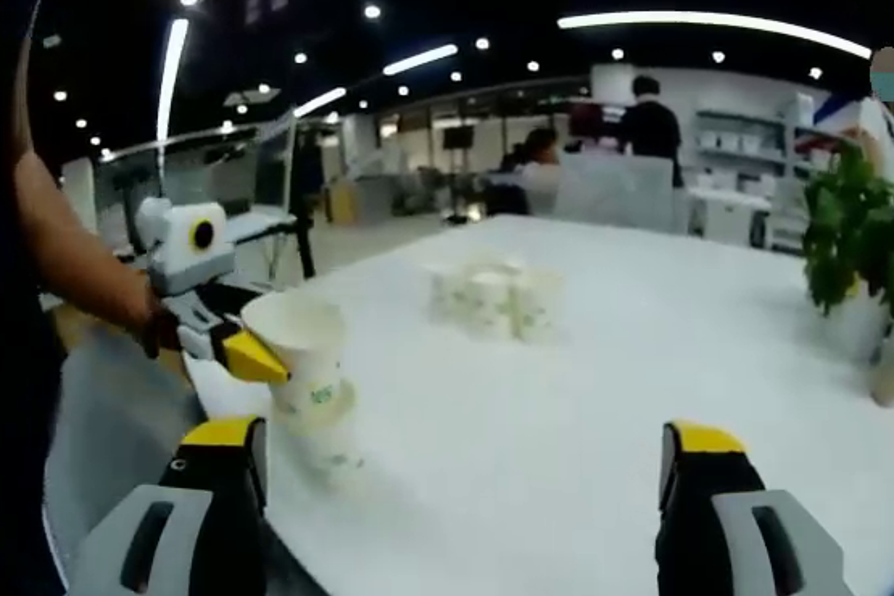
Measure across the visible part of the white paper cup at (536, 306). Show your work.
Real span ≈ 6.0 cm
Endpoints: (514, 306), (559, 306)
Span in the image = 559 − 514 = 45 px
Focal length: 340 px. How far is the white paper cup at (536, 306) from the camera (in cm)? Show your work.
Depth = focal length × real span ÷ span in the image = 340 × 6.0 ÷ 45 = 45.3 cm
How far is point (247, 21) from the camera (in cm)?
53.4
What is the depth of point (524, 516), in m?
0.205
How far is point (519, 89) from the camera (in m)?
5.082
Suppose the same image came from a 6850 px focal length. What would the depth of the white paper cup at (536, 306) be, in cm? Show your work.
Depth = focal length × real span ÷ span in the image = 6850 × 6.0 ÷ 45 = 913.3 cm
